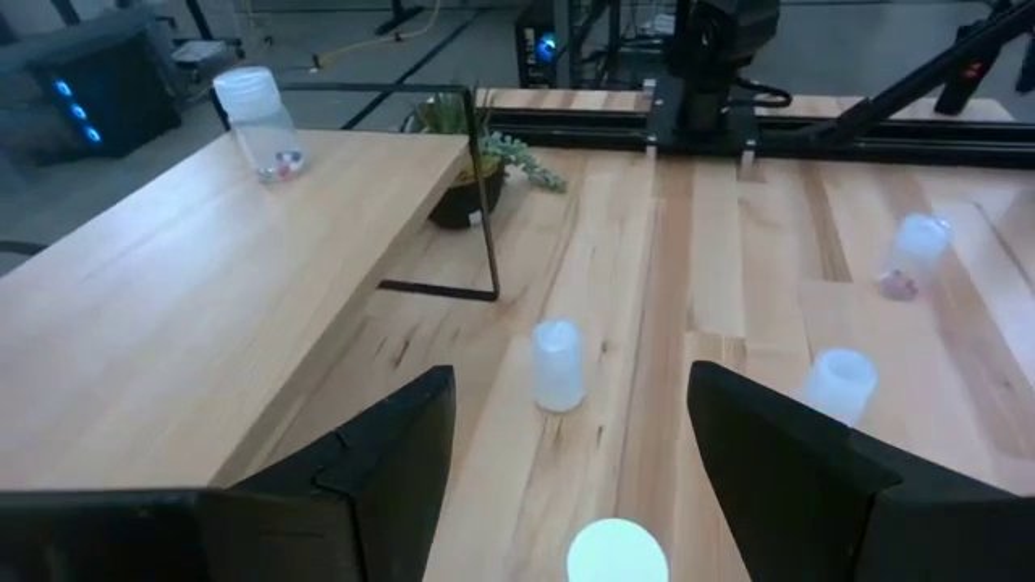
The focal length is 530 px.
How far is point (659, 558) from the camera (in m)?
0.20
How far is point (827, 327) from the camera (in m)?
0.40
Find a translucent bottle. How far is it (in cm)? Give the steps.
Position in the image: (558, 367)
Opposite edges: (533, 366), (585, 365)
Size in the image = sqrt((585 - 533)^2 + (366 - 365)^2) = 52 px
Real size: about 3.5 cm
Depth = focal length * real size / size in the image = 530 * 3.5 / 52 = 35.7 cm
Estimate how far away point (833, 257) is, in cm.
46.4
